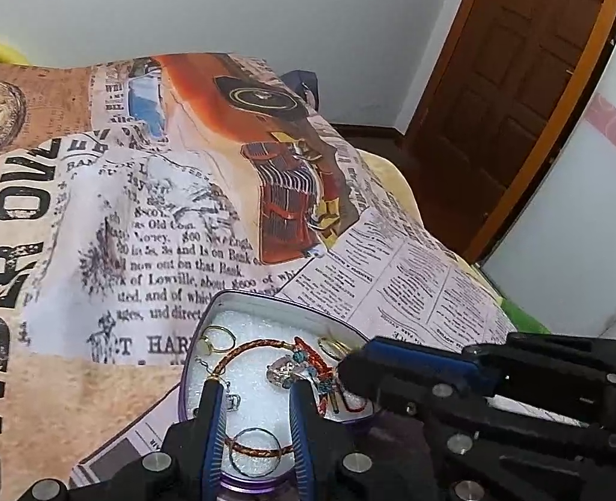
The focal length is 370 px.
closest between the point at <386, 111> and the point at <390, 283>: The point at <390, 283>
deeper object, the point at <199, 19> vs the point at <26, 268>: The point at <199, 19>
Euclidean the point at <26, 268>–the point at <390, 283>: 9.3 inches
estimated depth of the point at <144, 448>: 5.4 inches
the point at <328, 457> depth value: 3.1 inches
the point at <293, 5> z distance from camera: 48.7 inches
